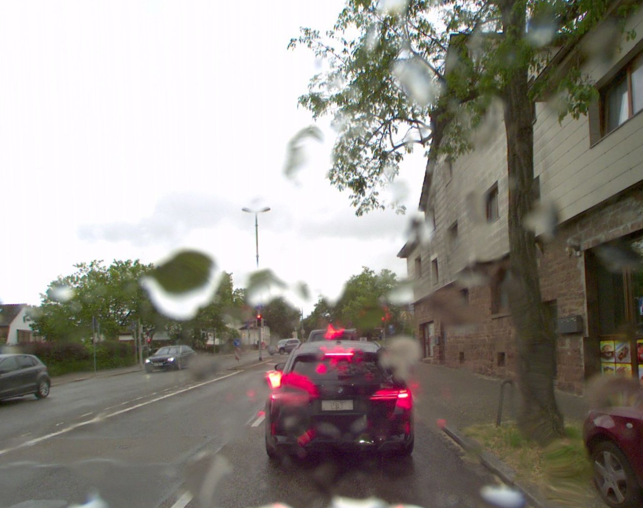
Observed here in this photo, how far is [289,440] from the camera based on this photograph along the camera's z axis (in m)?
5.12

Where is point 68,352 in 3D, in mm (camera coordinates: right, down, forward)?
(-14028, 5474, 26152)

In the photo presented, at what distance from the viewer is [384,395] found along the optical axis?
521 centimetres

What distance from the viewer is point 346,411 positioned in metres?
5.14

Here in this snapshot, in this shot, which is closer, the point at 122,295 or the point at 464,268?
the point at 464,268

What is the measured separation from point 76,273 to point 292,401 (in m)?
56.9

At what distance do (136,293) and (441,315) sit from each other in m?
42.7

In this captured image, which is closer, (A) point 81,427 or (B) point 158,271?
(A) point 81,427

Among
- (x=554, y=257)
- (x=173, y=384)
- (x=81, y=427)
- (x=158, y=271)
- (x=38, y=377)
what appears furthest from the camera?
(x=158, y=271)

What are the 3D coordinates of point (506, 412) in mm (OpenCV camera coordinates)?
(3264, 2734, 7902)

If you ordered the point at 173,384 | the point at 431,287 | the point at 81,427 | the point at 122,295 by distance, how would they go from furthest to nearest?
the point at 122,295
the point at 431,287
the point at 173,384
the point at 81,427

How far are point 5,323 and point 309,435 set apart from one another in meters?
71.7

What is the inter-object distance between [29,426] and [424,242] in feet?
59.8

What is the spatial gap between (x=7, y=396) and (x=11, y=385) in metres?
0.42

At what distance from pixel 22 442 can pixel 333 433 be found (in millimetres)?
5265

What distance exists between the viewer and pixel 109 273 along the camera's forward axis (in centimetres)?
5543

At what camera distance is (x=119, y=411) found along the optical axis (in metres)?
10.0

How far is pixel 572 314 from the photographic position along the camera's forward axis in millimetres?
9880

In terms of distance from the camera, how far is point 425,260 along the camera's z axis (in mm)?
22994

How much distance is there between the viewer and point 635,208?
27.2 feet

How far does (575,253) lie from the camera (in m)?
10.1

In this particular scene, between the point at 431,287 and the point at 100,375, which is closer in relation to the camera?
the point at 431,287

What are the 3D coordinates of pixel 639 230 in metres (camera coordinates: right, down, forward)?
(5.54, -0.38, 8.29)
